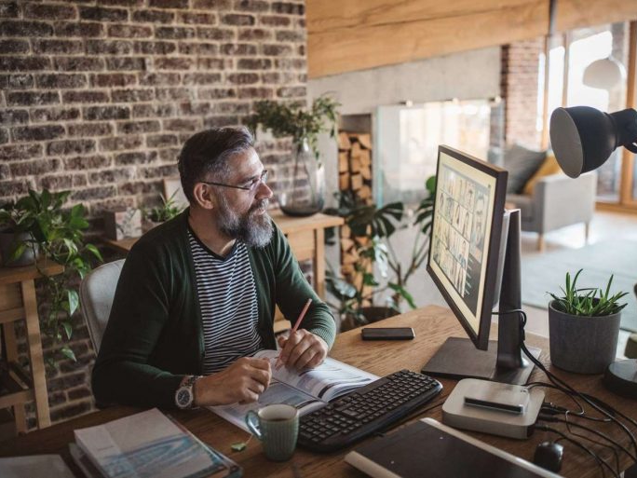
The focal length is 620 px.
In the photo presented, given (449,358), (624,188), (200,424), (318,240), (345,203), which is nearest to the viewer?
(200,424)

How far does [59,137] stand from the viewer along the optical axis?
9.39 feet

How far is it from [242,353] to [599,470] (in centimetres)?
100

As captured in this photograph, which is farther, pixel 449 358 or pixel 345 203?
pixel 345 203

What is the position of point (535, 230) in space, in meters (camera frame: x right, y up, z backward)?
(2.10, 0.08, -6.03)

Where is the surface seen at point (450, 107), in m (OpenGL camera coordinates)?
(0.96, 0.96, -4.55)

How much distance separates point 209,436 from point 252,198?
78cm

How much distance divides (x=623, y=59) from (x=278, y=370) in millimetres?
8050

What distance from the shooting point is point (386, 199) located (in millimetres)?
4221

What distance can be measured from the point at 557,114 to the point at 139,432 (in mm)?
1110

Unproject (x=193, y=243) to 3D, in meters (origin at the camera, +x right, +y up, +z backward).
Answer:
(-0.35, -0.01, -1.75)

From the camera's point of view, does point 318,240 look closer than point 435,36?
Yes

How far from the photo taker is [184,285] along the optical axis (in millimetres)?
1666

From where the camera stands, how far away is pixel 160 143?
10.3 feet

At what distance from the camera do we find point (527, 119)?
803 centimetres

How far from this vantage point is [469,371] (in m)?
1.47

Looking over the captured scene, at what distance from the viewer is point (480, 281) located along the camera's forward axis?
4.24 feet

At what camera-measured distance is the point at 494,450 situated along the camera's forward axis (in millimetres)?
1081

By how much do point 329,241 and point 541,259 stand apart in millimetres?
2854

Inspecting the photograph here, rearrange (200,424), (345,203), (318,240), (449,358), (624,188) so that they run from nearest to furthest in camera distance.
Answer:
(200,424), (449,358), (318,240), (345,203), (624,188)

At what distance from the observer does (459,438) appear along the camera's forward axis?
113 centimetres

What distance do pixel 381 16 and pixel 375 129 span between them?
2.31 ft

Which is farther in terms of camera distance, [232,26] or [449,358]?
[232,26]
